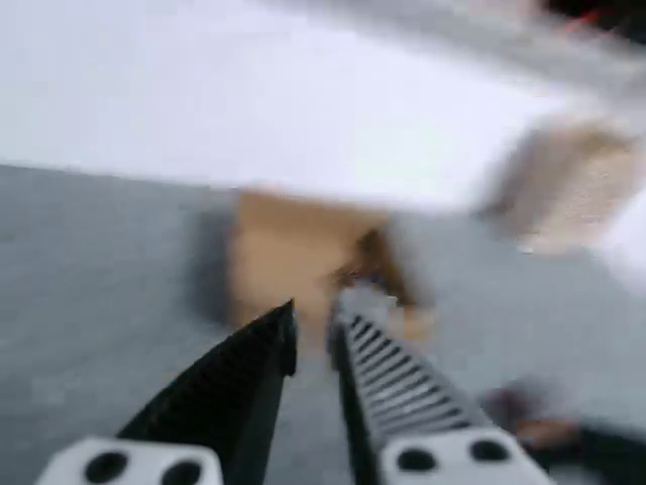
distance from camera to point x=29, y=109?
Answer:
40.1 cm.
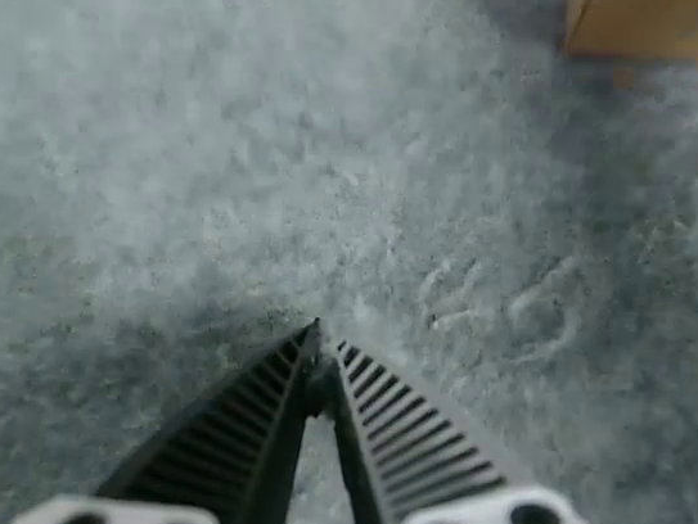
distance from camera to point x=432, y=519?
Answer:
7.5 cm.
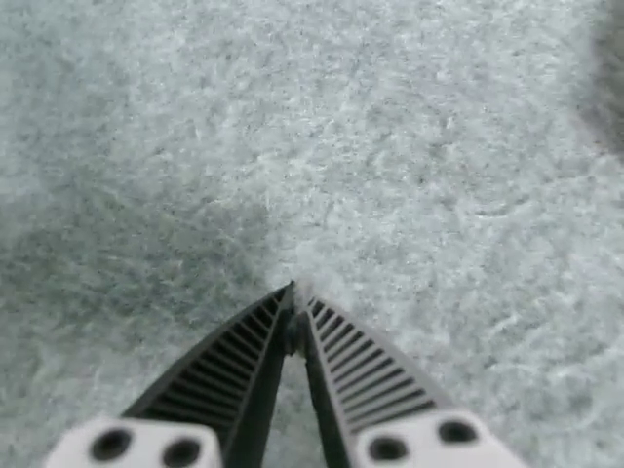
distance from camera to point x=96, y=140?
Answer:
17.2 cm.
